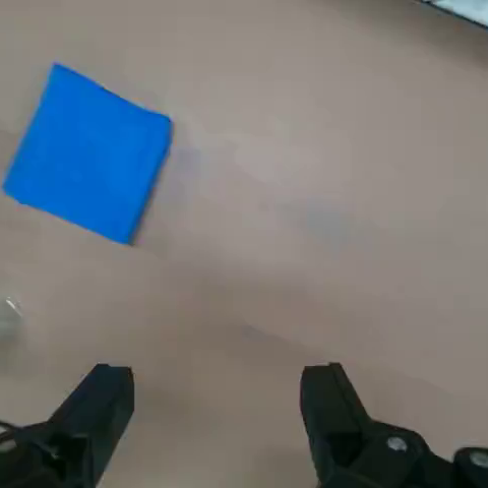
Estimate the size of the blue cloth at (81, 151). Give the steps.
Physical span ≈ 17.3 cm
Edge pixels: (28, 129), (153, 181)
Span in the image = √((153 − 28)² + (181 − 129)²) = 135 px
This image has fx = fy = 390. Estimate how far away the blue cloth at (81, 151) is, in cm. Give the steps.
Distance = focal length × physical span / span in the image = 390 × 17.3 / 135 = 50.0 cm
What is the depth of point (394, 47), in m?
0.540
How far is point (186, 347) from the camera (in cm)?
58.3
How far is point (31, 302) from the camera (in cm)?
57.5
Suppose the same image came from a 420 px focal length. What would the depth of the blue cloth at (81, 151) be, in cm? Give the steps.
Distance = focal length × physical span / span in the image = 420 × 17.3 / 135 = 53.8 cm
